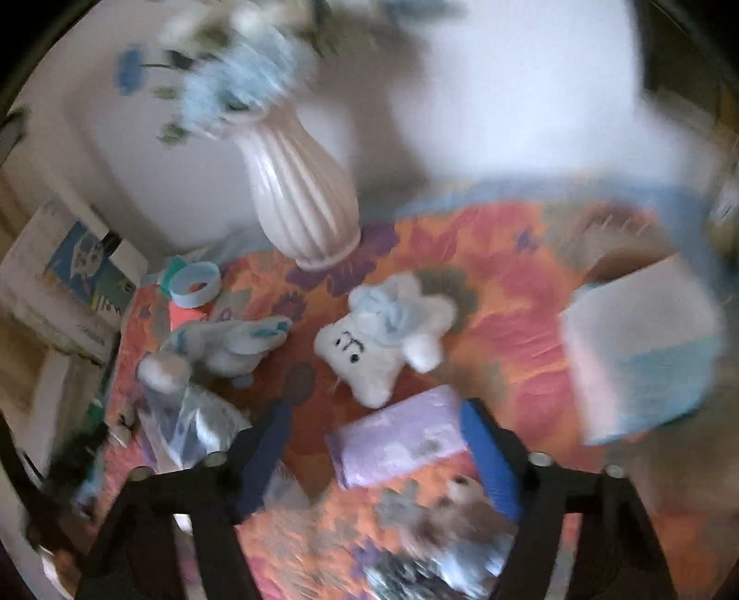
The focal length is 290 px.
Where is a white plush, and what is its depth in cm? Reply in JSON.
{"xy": [393, 326], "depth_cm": 17.7}
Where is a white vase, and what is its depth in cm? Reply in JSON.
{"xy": [304, 196], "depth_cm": 20.3}
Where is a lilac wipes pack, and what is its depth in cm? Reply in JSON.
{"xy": [416, 432], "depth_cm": 15.4}
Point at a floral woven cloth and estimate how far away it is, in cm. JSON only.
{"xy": [501, 257], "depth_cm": 22.3}
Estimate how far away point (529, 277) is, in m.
0.21
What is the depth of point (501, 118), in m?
0.23
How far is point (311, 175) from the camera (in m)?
0.20
